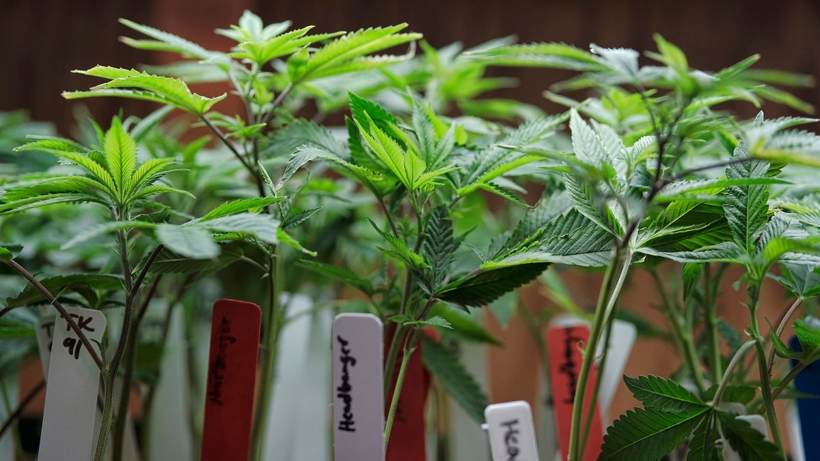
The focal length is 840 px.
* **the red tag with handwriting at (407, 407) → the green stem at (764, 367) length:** 0.12 meters
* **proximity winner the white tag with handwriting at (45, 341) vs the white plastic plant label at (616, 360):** the white tag with handwriting
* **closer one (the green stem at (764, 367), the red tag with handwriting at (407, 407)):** the green stem
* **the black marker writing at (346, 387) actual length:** 0.03 meters
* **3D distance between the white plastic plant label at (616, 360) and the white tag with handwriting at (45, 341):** 0.22 meters
